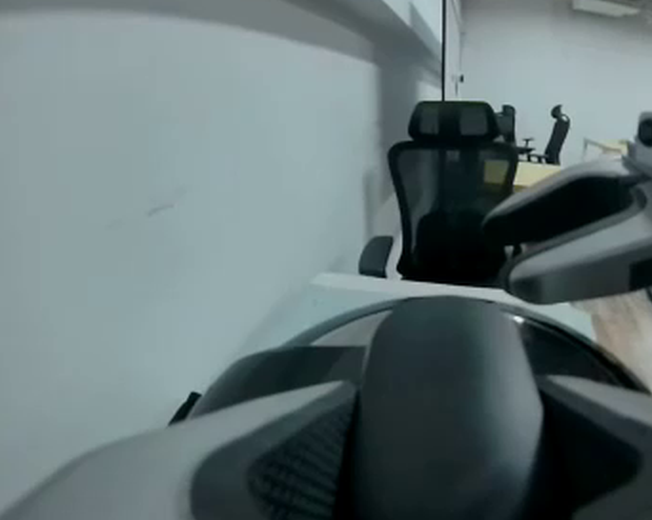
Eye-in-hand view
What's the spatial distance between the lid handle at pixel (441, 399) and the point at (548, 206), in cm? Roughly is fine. My estimate is 15 cm.
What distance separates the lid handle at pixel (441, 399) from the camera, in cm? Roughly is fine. It's 7 cm away.
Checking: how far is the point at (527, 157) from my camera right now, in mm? About 3148 mm from the camera.
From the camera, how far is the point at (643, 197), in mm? It's 86 mm away.
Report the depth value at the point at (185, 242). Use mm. Maybe 501 mm.
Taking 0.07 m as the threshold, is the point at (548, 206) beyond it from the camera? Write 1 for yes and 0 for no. 1
